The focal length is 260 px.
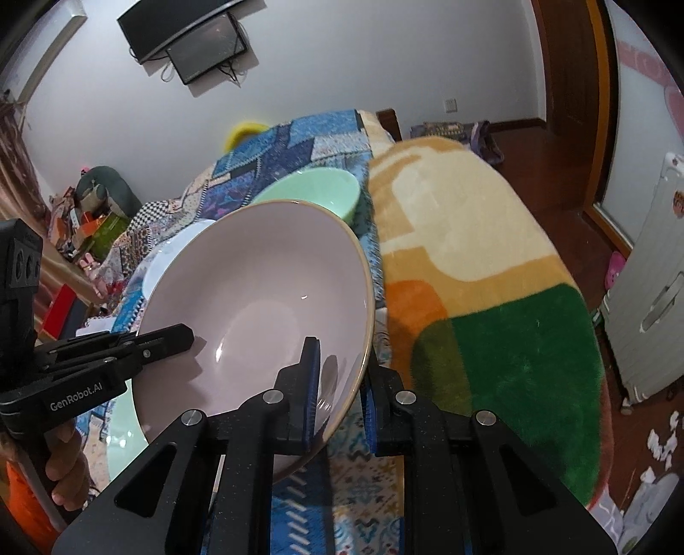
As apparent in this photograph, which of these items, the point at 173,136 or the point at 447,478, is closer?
the point at 447,478

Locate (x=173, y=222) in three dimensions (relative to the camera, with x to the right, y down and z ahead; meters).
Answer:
(-0.514, -0.197, 0.713)

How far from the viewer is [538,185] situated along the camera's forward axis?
3.398 ft

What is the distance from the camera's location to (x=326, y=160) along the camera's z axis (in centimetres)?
49.0

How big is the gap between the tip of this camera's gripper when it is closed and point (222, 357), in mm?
86

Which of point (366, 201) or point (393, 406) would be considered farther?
point (366, 201)

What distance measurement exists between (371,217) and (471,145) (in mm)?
1179

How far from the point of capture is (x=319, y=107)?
125.6 centimetres

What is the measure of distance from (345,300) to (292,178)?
268 millimetres

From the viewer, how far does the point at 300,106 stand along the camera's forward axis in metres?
1.24

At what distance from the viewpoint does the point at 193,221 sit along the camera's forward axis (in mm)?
662

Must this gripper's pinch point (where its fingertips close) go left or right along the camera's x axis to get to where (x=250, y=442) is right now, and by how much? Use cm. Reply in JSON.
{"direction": "left", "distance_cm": 2.3}

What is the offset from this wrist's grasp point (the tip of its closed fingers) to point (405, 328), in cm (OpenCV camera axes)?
(5.4, -0.2, 6.9)

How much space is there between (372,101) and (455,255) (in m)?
1.48

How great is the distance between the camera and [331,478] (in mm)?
145

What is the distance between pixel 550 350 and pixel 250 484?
7.62 inches

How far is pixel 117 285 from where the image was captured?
849 millimetres

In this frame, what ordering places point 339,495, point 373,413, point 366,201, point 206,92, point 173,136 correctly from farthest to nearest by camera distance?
point 173,136, point 206,92, point 366,201, point 339,495, point 373,413

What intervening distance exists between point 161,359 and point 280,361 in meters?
0.08

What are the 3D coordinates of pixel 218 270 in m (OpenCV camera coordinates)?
(-0.082, -0.009, 0.173)

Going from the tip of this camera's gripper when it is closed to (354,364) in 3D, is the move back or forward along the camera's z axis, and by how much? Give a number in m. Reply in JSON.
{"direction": "back", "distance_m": 0.038}

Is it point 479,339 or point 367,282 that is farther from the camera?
point 479,339

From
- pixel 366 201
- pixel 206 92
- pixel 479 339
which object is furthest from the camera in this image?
pixel 206 92

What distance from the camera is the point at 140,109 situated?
98.6 cm

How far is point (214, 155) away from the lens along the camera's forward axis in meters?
1.36

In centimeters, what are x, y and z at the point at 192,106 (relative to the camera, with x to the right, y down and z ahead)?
(-81.4, -101.6, 109.1)

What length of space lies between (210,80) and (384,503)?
1.69 meters
